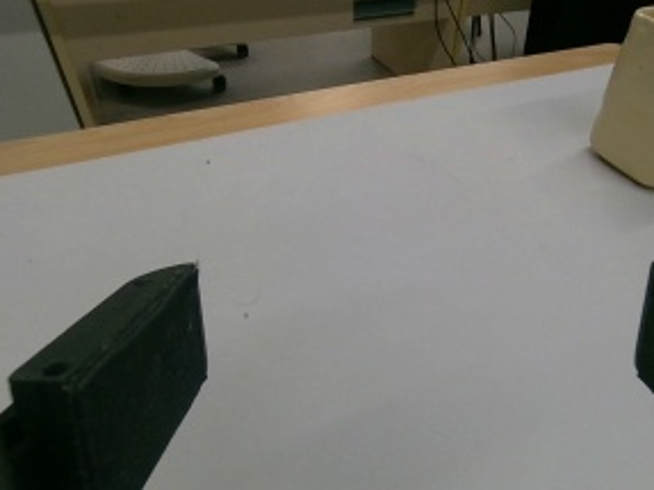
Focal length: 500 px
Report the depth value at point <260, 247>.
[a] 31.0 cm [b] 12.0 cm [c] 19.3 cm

a

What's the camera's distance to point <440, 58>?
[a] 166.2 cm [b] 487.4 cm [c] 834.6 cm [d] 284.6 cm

a

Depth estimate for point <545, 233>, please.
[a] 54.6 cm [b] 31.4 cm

b

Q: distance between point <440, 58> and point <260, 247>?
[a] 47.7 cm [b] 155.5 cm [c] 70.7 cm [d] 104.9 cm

b

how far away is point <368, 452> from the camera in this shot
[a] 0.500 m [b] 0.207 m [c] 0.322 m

b

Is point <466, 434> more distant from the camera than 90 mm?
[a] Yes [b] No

a

